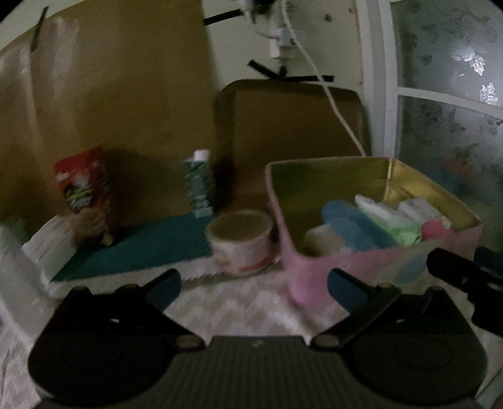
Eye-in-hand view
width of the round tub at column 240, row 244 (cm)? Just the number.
8.0

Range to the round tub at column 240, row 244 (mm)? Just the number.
288

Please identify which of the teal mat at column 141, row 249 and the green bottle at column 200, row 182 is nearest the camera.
teal mat

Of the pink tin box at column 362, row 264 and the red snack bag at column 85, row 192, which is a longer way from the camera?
red snack bag

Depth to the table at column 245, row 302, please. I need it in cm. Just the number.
26.4

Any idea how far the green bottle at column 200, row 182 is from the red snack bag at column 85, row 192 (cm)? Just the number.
22.9

